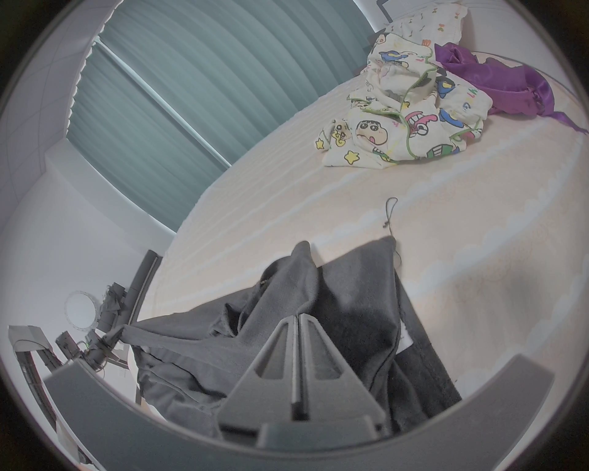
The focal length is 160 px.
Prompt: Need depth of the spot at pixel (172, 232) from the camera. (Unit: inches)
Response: Approx. 84.0 in.

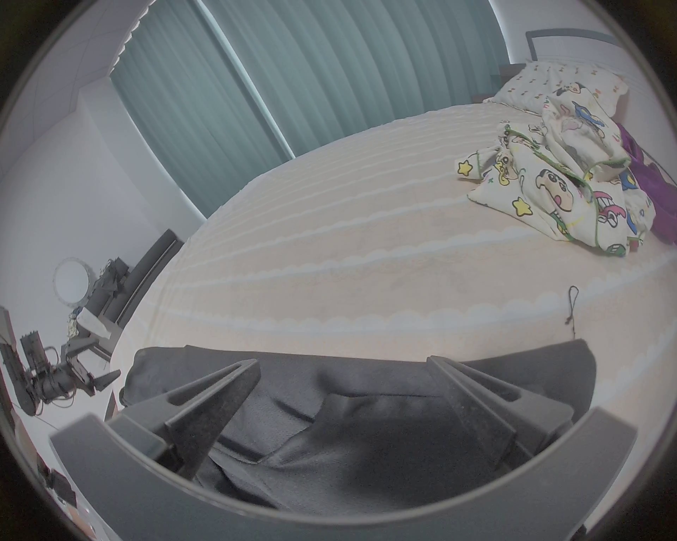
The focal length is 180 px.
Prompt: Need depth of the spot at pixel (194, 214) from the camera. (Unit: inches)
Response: Approx. 74.4 in.

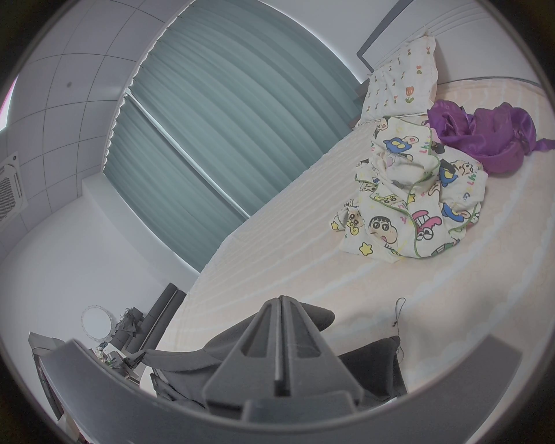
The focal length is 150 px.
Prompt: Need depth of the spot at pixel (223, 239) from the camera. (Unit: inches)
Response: Approx. 76.9 in.

